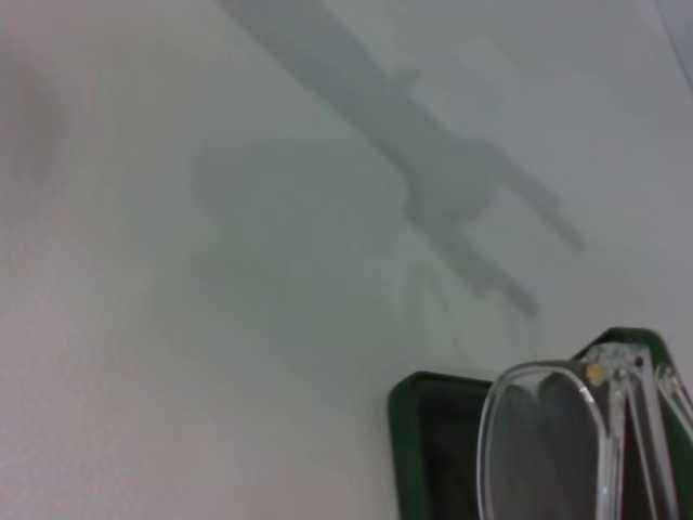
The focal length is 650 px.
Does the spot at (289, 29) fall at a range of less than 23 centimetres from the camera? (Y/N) N
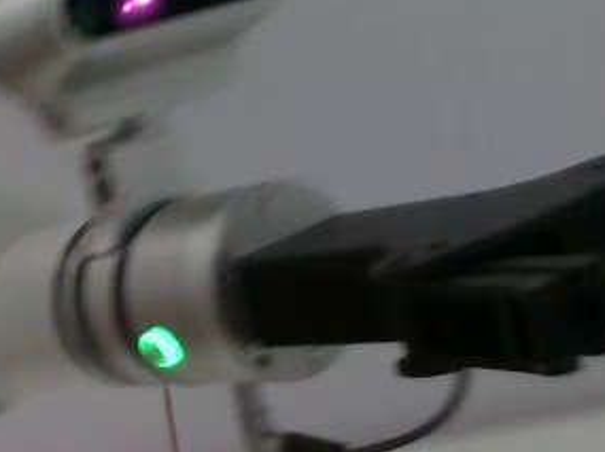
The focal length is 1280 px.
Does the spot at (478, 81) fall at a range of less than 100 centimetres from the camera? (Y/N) Y
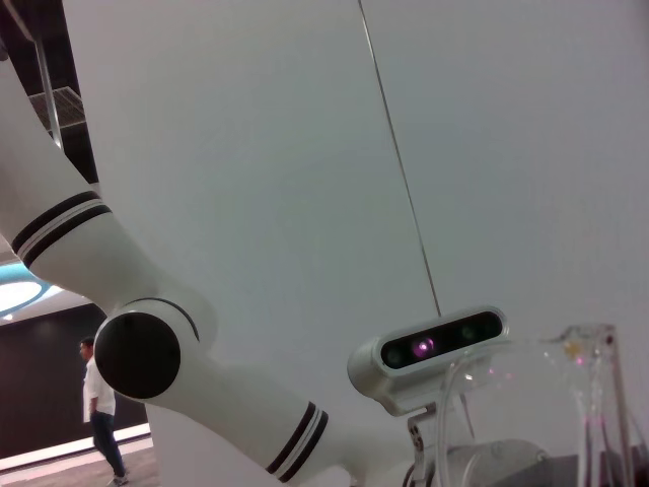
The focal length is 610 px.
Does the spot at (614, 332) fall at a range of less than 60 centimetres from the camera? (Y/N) N
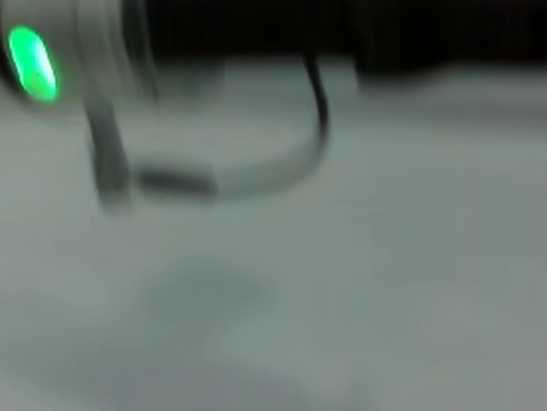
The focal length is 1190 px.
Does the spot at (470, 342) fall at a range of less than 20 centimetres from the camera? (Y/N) N
